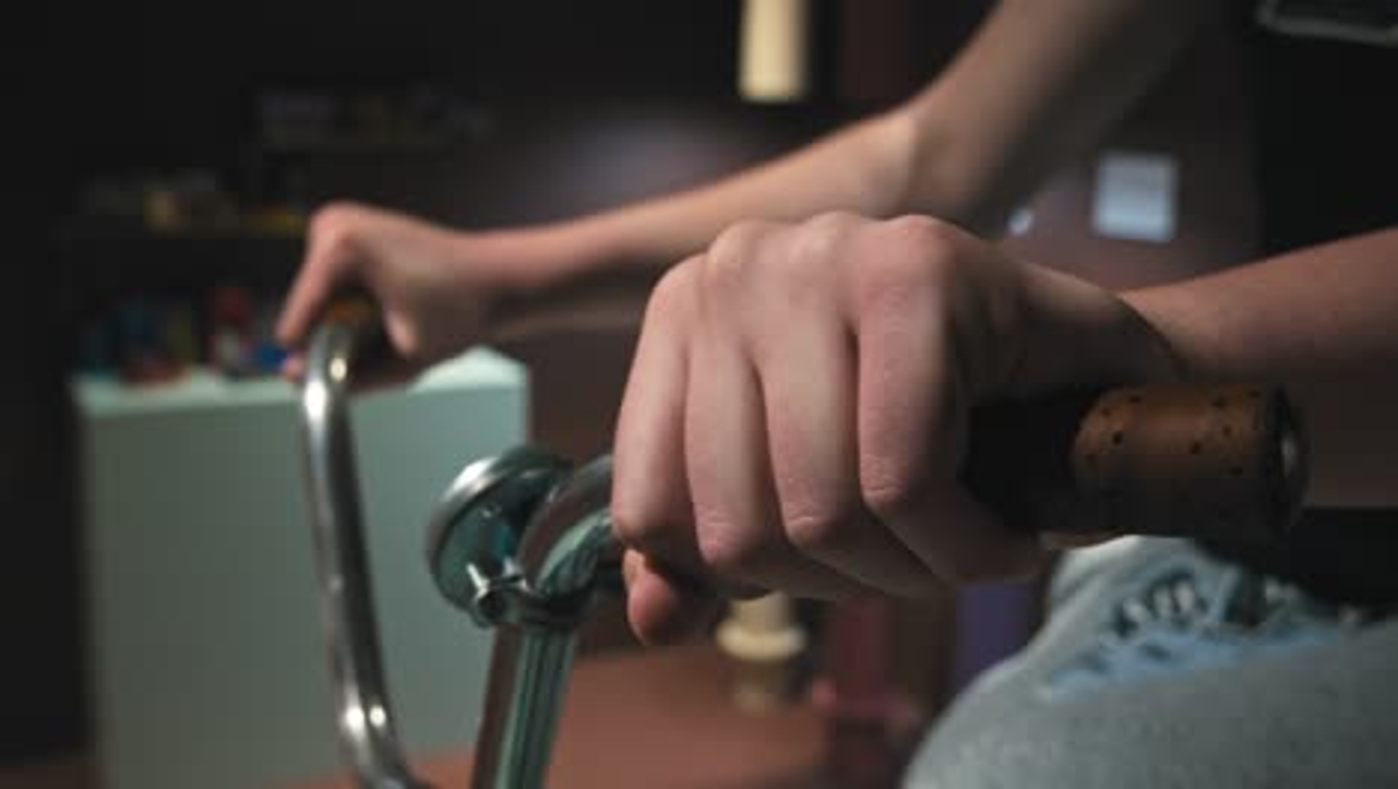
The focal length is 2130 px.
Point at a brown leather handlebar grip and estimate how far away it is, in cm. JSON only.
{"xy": [1142, 461], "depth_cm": 41.0}
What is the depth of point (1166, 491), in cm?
40.7
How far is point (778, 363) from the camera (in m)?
0.450
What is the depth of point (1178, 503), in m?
0.406
